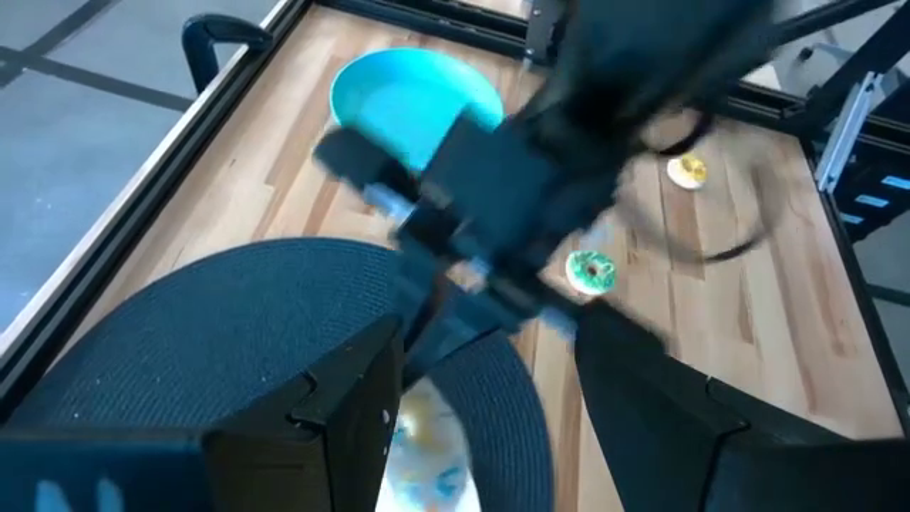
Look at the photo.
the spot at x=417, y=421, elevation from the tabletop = 1.1 inches
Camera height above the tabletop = 14.8 inches
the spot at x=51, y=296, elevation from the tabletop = 0.6 inches
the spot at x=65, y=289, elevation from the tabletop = 0.6 inches
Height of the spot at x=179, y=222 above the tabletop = 0.0 inches
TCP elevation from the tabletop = 10.9 inches
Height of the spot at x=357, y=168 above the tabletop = 7.9 inches
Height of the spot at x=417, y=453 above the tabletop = 0.7 inches
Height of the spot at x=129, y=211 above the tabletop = 0.6 inches
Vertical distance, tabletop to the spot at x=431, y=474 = 0.7 inches
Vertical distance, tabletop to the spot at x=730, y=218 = 0.0 inches
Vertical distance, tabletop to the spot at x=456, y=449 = 1.2 inches
